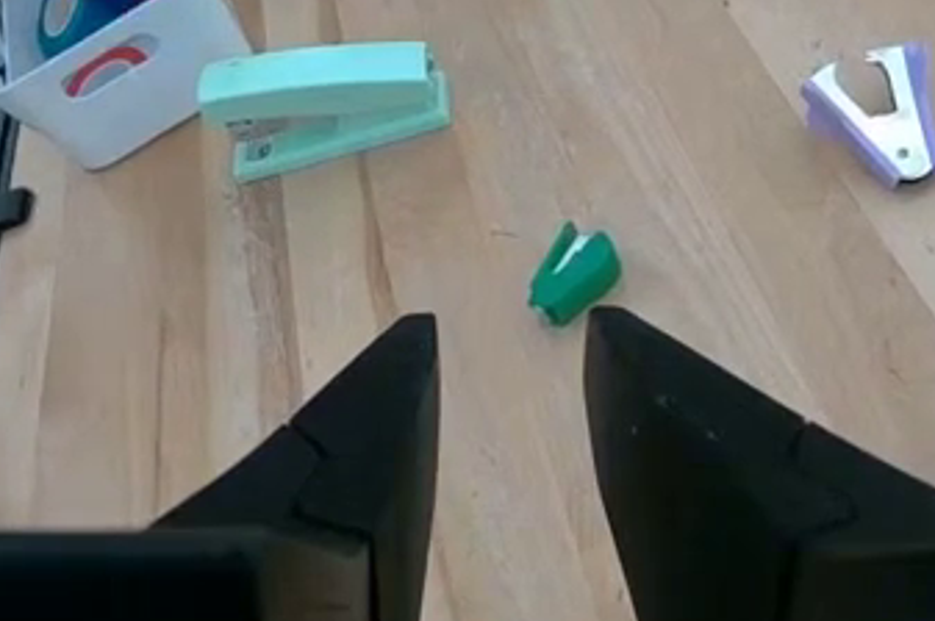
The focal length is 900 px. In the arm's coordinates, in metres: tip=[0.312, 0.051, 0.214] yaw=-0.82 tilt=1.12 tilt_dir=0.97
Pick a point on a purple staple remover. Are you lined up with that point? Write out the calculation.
Purple staple remover: pixel (894, 140)
Going straight down, the gripper lands: below the picture
Offset right in the picture ≈ 0.092 m
Offset up in the picture ≈ 0.175 m
Picture right, in the arm's axes = (cos(yaw), sin(yaw)) = (cos(-0.82), sin(-0.82)) = (0.682, -0.731)
Picture up, in the arm's axes = (-sin(yaw), cos(yaw)) = (0.731, 0.682)
Move = offset right × picture right + offset up × picture up = 0.092 × (0.682, -0.731) + 0.175 × (0.731, 0.682) = (0.191, 0.052) m
Goal = tip + move = (0.312, 0.051) + (0.191, 0.052) = (0.503, 0.103) m
Length of the move = √(0.191² + 0.052²) = 0.198 m
Lined up (within 0.02 m)? 0.198 ≥ 0.02, so no
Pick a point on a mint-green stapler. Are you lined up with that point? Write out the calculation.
Mint-green stapler: pixel (314, 103)
Going straight down, the gripper lands: below the picture
Offset right in the picture ≈ -0.138 m
Offset up in the picture ≈ 0.255 m
Picture right, in the arm's axes = (cos(yaw), sin(yaw)) = (cos(-0.82), sin(-0.82)) = (0.682, -0.731)
Picture up, in the arm's axes = (-sin(yaw), cos(yaw)) = (0.731, 0.682)
Move = offset right × picture right + offset up × picture up = -0.138 × (0.682, -0.731) + 0.255 × (0.731, 0.682) = (0.092, 0.275) m
Goal = tip + move = (0.312, 0.051) + (0.092, 0.275) = (0.404, 0.326) m
Length of the move = √(0.092² + 0.275²) = 0.290 m
Lined up (within 0.02 m)? 0.290 ≥ 0.02, so no
